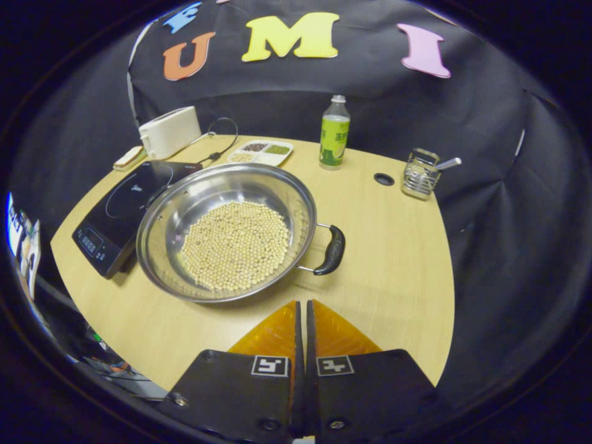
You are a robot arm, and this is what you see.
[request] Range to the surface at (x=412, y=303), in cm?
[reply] The surface at (x=412, y=303) sits about 23.3 centimeters away.
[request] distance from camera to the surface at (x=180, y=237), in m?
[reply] Estimated at 0.302 meters.
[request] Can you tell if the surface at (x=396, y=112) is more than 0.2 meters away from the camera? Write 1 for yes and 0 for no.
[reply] 1
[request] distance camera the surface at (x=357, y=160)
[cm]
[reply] I'd say 52.8 centimeters.
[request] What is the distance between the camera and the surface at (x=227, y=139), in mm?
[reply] Roughly 640 millimeters from the viewpoint.
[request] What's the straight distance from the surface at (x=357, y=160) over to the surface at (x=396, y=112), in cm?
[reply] It comes to 28.3 centimeters.
